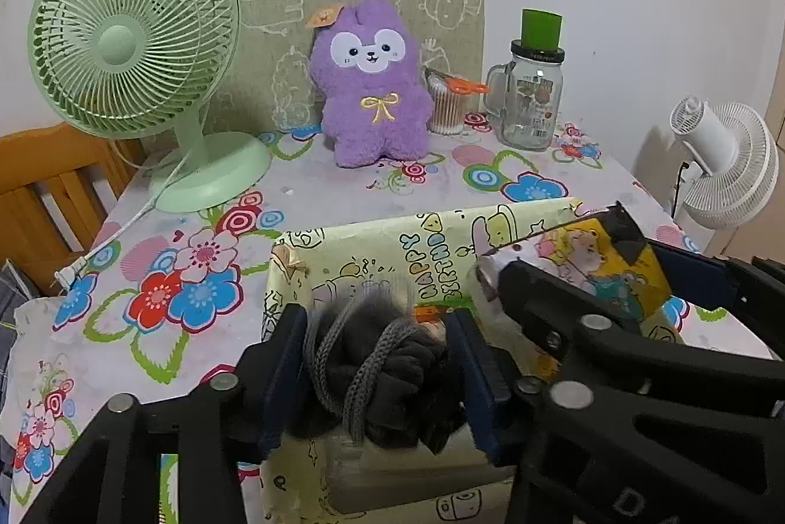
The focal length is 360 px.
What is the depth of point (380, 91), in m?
0.395
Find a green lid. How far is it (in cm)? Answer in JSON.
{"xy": [540, 27], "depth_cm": 35.9}
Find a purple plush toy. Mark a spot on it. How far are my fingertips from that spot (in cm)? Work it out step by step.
Where the fingertips would meet: at (373, 314), depth ≈ 13.1 cm
Purple plush toy: at (364, 59), depth ≈ 39.2 cm
Ahead = object depth − fingertip depth = 39.2 − 13.1 = 26.1 cm
Right of the fingertips ≈ -1.1 cm
Down from the fingertips ≈ -22.1 cm
Total distance = √(ahead² + right² + down²) = √(26.1² + (-1.1)² + (-22.1)²) = 34.2 cm
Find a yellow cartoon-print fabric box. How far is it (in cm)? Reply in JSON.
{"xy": [315, 266], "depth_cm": 20.5}
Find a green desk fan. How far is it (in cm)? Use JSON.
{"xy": [136, 14], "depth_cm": 21.1}
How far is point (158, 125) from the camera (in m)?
0.302
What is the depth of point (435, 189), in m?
0.392
